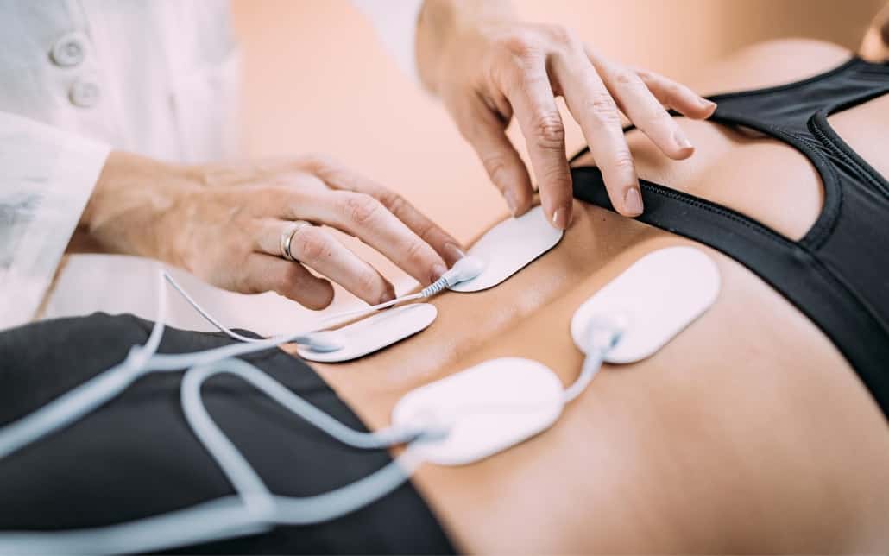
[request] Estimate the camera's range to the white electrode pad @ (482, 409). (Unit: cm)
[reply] Looks like 42.0 cm.
